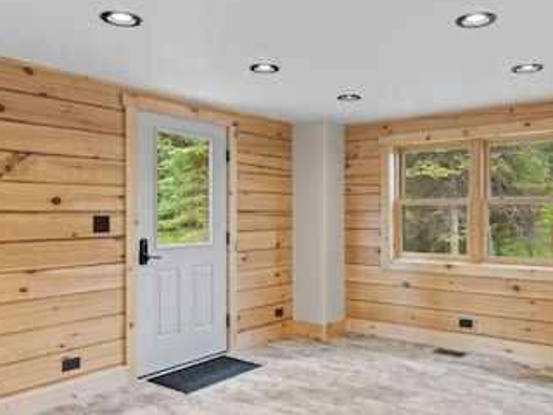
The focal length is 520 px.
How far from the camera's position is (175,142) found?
4443 mm

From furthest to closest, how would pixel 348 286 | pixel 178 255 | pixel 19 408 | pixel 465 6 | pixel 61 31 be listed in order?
pixel 348 286, pixel 178 255, pixel 19 408, pixel 61 31, pixel 465 6

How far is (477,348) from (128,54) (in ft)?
12.1

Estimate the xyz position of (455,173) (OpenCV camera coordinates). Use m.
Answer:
(1.72, -0.32, 4.85)

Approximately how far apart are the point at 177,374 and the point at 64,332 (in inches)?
37.7

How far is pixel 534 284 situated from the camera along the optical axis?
421 centimetres

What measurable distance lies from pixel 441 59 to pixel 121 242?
2.59m

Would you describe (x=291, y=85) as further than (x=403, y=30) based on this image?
Yes

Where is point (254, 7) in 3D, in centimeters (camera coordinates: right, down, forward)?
(-9, -91, 239)

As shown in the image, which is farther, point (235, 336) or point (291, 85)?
point (235, 336)

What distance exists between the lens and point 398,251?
5238 millimetres

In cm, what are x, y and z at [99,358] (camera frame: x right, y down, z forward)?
(-124, 107, 386)

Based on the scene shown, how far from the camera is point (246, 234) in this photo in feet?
16.4

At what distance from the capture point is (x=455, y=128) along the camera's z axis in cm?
466

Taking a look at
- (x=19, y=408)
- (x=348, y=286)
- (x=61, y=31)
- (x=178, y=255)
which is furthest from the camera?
(x=348, y=286)

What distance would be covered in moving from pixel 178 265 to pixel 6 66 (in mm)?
1896

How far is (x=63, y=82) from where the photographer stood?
368 cm

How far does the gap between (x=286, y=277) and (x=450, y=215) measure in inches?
69.6

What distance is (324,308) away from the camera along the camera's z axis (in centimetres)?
523

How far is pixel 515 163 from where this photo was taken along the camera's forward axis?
4.49 m

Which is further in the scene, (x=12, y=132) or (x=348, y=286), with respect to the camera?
(x=348, y=286)

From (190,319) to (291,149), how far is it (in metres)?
2.02

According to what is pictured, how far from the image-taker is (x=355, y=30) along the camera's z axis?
266cm
